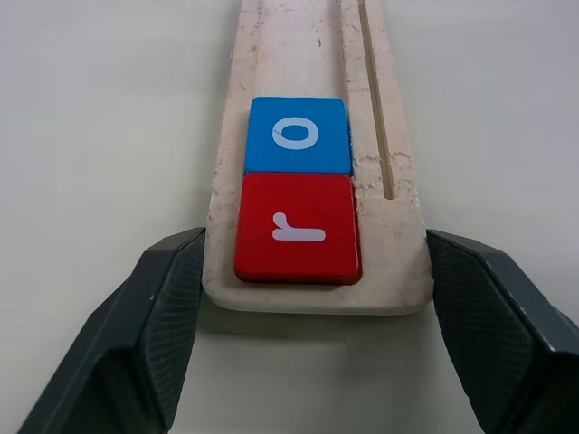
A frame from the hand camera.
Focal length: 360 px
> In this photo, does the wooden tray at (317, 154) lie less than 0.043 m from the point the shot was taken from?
Nope
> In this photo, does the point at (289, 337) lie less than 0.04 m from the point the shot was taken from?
Nope
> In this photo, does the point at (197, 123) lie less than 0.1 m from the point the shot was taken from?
Nope
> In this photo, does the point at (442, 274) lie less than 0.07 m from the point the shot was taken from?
Nope
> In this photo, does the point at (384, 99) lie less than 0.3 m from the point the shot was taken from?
Yep
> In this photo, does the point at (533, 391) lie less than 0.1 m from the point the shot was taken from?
Yep
